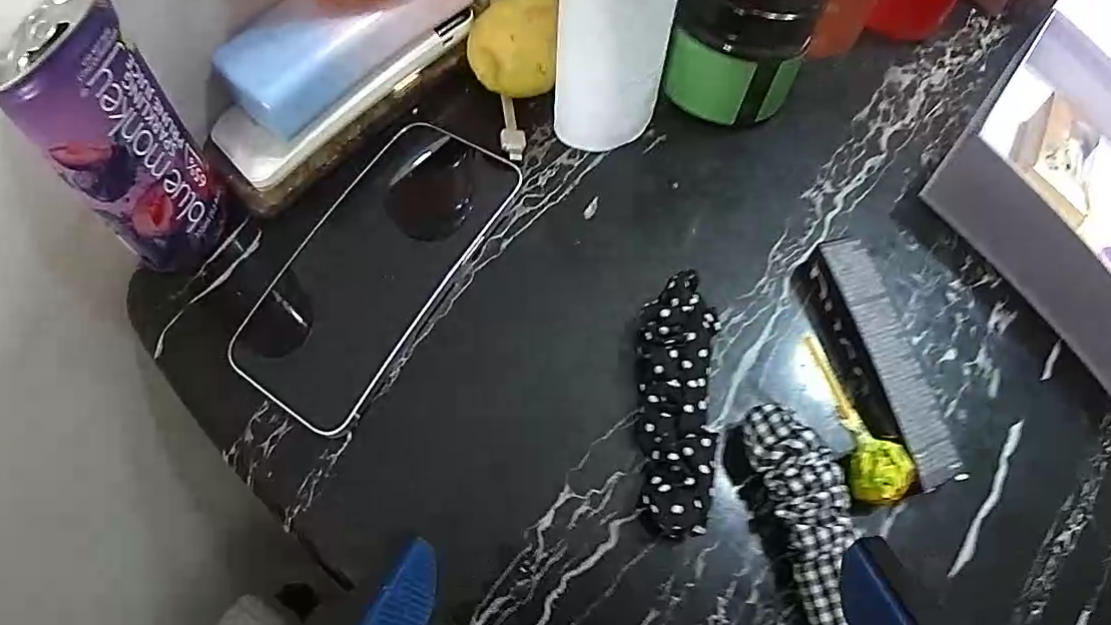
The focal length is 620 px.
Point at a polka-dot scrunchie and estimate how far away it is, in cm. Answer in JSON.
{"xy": [677, 397], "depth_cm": 22.4}
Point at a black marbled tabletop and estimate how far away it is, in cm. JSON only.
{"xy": [533, 318], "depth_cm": 25.0}
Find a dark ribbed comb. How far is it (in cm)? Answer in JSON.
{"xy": [886, 367], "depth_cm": 24.2}
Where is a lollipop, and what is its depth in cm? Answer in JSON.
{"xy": [881, 470], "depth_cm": 22.3}
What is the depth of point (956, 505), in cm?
24.7
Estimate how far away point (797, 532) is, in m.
0.214
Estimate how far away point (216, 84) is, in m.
0.224
